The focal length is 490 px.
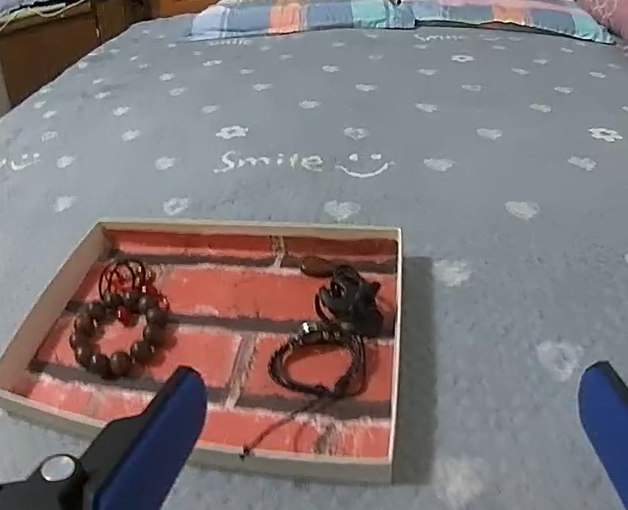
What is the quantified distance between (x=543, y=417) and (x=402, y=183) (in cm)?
35.0

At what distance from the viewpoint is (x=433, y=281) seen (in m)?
0.44

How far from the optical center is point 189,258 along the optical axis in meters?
0.50

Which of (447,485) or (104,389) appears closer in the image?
(447,485)

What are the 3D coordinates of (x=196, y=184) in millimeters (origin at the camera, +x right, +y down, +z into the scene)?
(-156, -90, 631)

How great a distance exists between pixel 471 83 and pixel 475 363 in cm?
69.5

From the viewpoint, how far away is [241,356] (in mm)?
391

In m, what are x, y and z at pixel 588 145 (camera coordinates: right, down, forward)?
(0.404, -0.162, 0.633)

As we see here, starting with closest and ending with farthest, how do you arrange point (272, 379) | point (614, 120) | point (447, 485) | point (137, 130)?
point (447, 485) < point (272, 379) < point (614, 120) < point (137, 130)

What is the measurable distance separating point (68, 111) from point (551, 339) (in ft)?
3.29

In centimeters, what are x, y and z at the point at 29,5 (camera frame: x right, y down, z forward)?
(-119.3, -95.9, 154.9)

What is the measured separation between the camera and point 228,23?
1.34m

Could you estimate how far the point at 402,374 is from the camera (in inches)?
14.33

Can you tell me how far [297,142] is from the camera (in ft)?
2.32

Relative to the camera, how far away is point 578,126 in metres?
0.69

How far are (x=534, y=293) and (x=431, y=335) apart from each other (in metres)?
0.11

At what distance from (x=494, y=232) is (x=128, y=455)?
0.47 m

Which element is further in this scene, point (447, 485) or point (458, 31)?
point (458, 31)

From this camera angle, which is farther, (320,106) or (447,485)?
(320,106)

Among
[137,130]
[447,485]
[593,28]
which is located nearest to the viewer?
[447,485]

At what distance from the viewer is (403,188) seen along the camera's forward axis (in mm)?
580

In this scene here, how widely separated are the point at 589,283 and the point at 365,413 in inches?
9.74

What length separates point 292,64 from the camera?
1049mm
